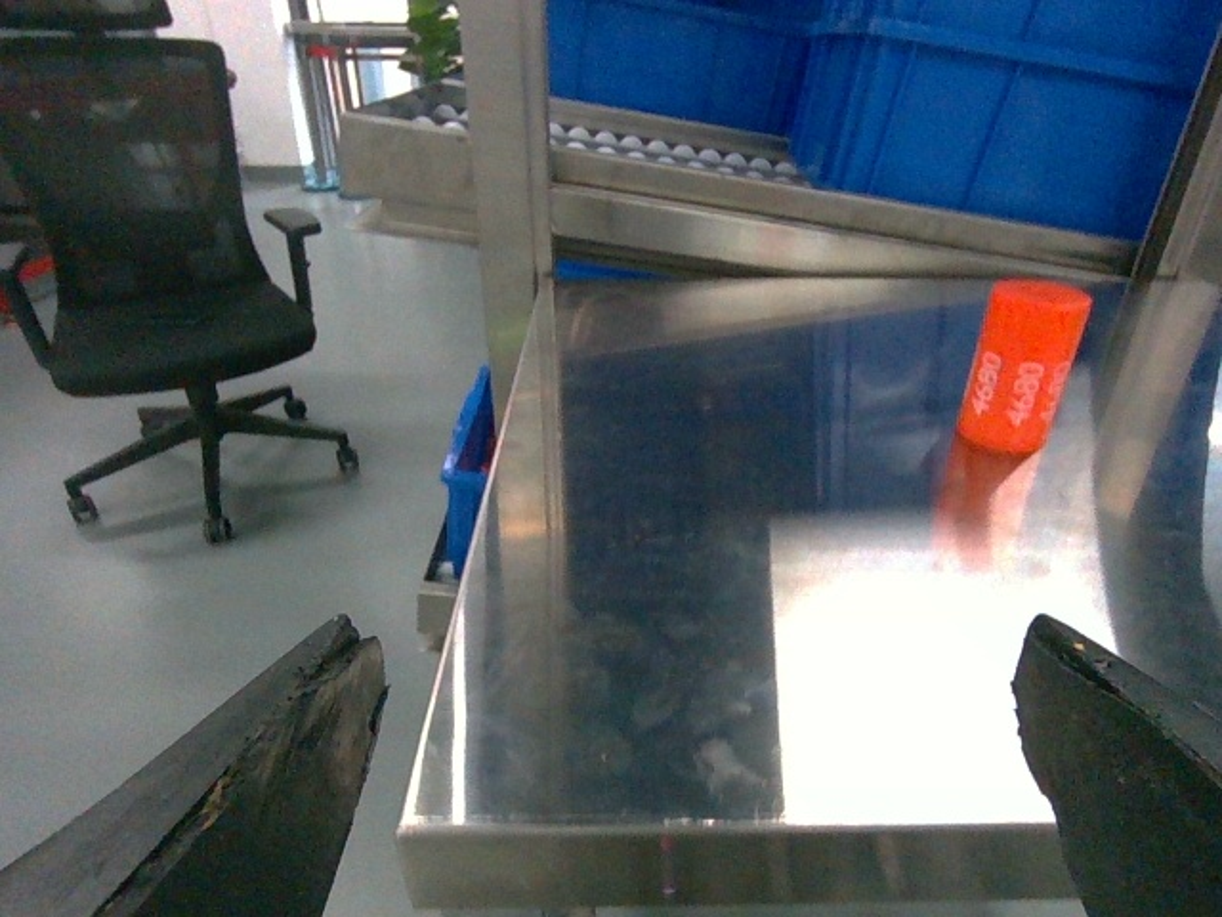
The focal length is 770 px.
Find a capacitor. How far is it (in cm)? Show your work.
Position in the image: (1024, 363)
Endpoints: (977, 353), (1067, 379)
Span in pixels = sqrt((1067 - 977)**2 + (379 - 353)**2) = 94 px
True span ~ 4.6 cm
Depth = focal length * true span / span in pixels = 770 * 4.6 / 94 = 37.7 cm
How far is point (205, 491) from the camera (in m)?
1.70
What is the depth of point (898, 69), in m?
0.71
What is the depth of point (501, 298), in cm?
70.6
